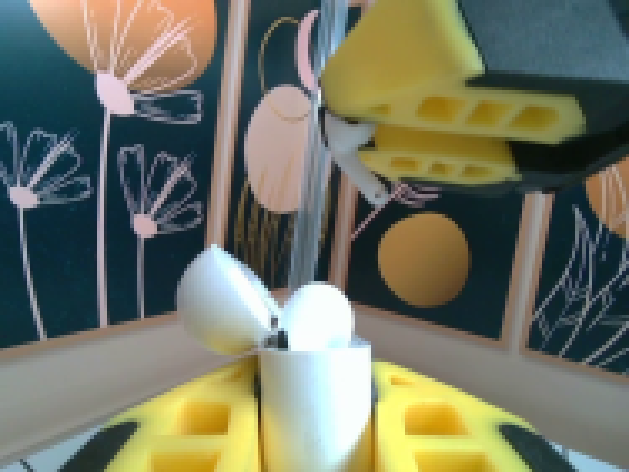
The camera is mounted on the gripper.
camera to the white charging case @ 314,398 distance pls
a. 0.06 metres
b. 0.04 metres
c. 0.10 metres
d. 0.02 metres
a
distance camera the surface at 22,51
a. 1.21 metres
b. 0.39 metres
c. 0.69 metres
b
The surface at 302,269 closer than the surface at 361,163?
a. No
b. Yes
a
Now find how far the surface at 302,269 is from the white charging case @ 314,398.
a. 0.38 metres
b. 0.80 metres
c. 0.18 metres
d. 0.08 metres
b
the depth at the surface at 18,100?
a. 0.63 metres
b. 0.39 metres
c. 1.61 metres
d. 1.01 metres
b
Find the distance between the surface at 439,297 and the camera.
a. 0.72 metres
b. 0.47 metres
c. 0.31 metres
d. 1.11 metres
a
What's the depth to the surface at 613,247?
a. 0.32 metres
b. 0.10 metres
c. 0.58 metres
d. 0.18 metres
c
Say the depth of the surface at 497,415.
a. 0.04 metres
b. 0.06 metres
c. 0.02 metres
b
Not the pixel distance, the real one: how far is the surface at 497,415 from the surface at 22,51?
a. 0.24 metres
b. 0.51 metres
b
